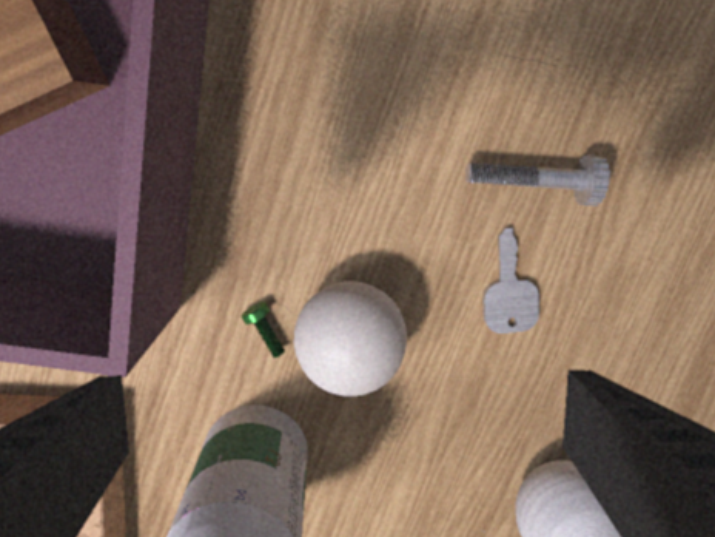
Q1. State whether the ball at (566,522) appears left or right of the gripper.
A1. right

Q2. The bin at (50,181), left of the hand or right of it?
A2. left

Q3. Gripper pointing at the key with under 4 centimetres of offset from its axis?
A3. no

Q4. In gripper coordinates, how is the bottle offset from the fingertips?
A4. left: 3.3 centimetres; down: 6.1 centimetres; forward: 4.7 centimetres

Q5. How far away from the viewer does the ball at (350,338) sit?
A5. 19.8 centimetres

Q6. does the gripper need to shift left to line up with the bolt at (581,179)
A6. no

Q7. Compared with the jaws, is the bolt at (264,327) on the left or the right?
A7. left

